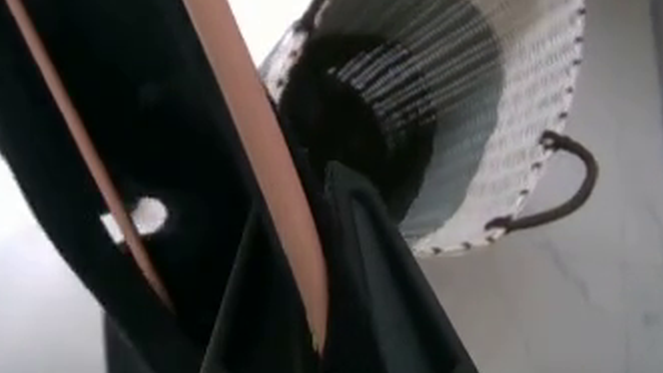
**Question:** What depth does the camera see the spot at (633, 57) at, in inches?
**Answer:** 58.5 inches

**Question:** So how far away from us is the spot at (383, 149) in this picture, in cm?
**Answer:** 114.4 centimeters

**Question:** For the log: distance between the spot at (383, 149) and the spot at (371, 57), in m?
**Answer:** 0.163 meters

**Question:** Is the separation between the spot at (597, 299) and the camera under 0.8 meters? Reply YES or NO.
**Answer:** NO

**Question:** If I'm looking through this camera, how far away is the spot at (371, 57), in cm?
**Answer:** 107.7 centimeters

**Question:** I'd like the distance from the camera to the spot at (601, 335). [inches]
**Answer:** 52.0 inches

